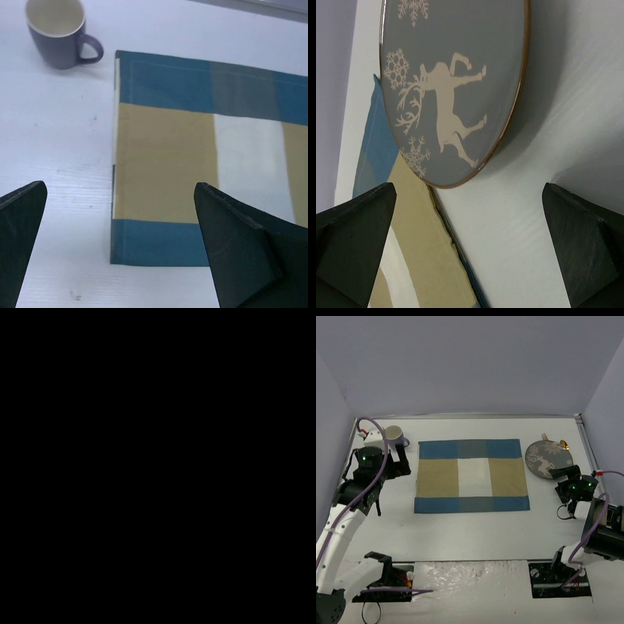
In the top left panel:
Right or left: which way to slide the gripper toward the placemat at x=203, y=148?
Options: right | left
right

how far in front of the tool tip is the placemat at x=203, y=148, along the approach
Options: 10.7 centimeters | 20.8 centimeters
20.8 centimeters

